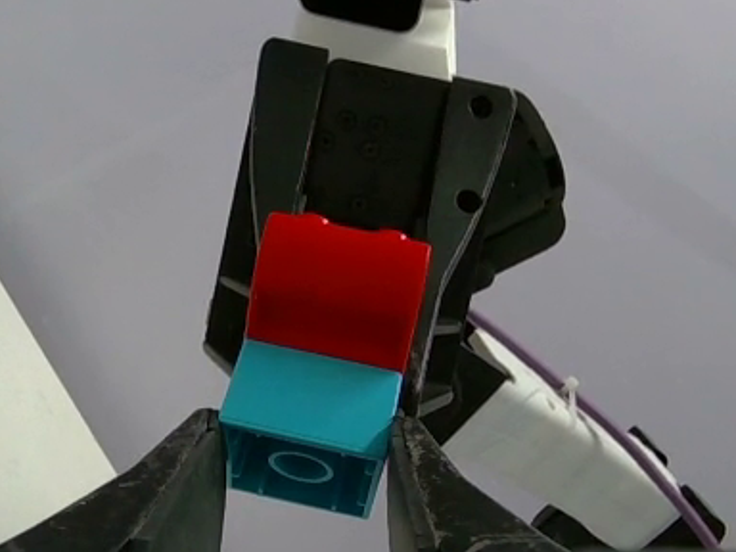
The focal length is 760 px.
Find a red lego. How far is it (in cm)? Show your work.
Position in the image: (338, 290)
Endpoints: (256, 271), (421, 307)
Size in pixels = √((421 - 256)² + (307 - 271)²) = 169 px
True size ≈ 3.2 cm
Depth = focal length · true size / size in pixels = 760 · 3.2 / 169 = 14.4 cm
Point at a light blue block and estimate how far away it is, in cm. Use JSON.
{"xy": [303, 414], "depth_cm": 13.8}
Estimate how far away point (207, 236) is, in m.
0.807
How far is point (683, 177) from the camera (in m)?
0.775
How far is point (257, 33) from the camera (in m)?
0.774
